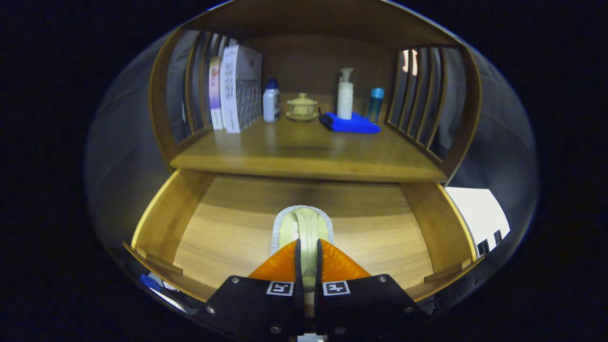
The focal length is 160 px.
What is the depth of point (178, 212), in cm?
20.5
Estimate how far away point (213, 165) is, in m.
0.21
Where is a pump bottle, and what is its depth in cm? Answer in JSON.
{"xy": [345, 95], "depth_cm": 35.6}
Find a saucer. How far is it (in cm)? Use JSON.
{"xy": [302, 118], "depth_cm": 37.6}
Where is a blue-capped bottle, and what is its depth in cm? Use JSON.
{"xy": [375, 103], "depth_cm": 35.7}
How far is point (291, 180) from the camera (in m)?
0.36
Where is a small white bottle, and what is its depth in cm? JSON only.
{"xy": [271, 102], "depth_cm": 32.7}
